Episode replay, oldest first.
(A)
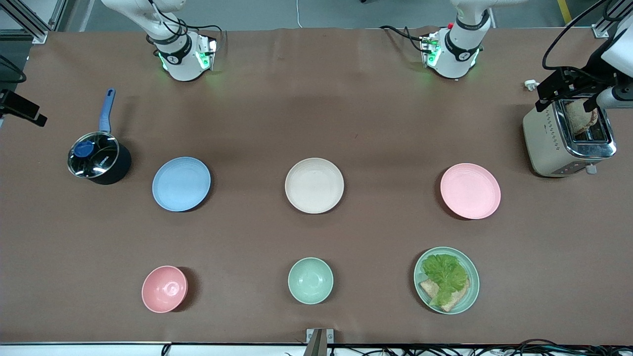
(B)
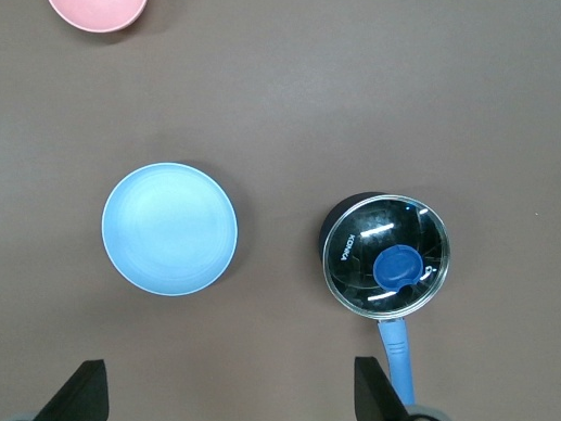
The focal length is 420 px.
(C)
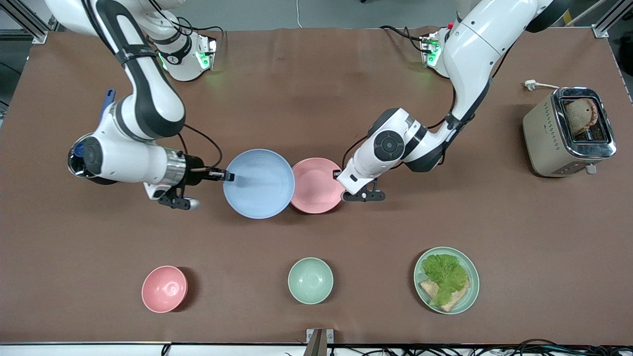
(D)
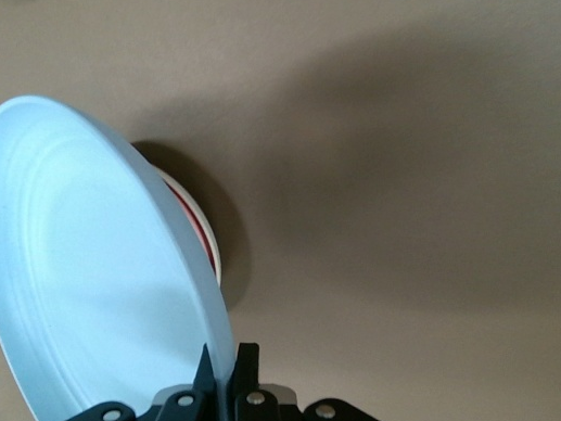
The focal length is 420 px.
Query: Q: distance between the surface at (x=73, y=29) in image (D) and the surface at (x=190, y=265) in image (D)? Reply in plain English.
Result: About 31.9 centimetres apart.
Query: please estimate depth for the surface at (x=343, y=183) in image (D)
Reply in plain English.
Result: Estimated at 31.0 centimetres.
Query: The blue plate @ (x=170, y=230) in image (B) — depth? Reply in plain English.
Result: The depth is 63.1 centimetres.
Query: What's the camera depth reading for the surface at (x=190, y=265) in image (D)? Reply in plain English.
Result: Approximately 13.4 centimetres.
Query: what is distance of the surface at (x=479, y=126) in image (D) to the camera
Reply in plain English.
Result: The depth is 26.2 centimetres.
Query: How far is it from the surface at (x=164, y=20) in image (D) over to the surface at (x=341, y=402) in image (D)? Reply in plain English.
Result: That's roughly 30.1 centimetres.
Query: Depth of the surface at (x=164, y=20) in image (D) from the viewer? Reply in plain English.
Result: Roughly 31.6 centimetres.
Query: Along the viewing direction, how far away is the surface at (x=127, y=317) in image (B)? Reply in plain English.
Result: Depth: 64.9 centimetres.
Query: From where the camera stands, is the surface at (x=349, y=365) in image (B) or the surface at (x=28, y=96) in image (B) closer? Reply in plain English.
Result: It looks like the surface at (x=28, y=96) in image (B) is nearer.
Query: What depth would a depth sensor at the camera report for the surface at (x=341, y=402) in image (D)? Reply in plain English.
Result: It's 11.4 centimetres away.
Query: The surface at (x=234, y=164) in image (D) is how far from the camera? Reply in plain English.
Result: Somewhere near 34.1 centimetres.
